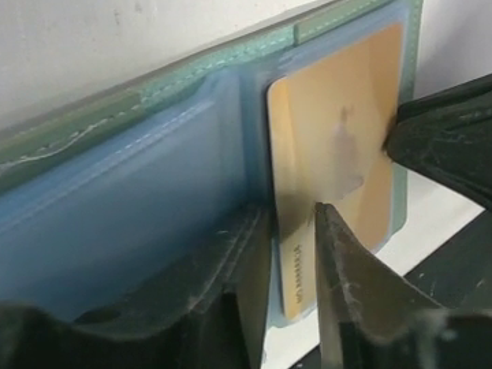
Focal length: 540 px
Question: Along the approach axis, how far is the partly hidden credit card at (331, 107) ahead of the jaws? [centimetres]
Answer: about 2.3 cm

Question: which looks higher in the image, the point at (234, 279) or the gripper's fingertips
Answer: the gripper's fingertips

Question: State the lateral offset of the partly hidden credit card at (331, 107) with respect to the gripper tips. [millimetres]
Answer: 12 mm right

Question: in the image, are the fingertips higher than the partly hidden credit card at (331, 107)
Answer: no

